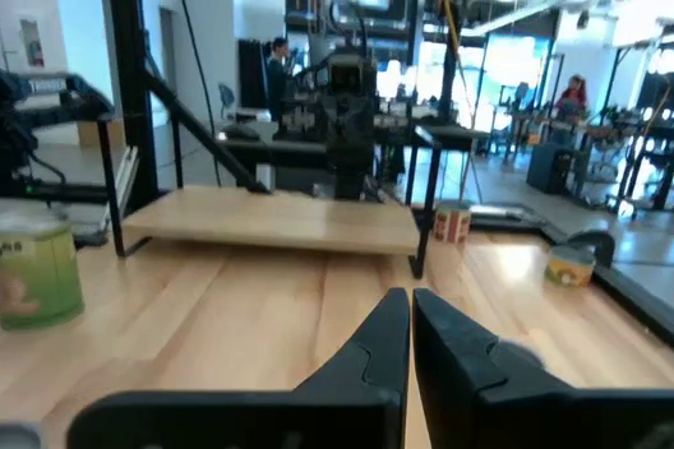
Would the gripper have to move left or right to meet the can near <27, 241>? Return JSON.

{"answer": "left"}

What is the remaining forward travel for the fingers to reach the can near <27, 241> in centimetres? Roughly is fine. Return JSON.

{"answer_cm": 24}

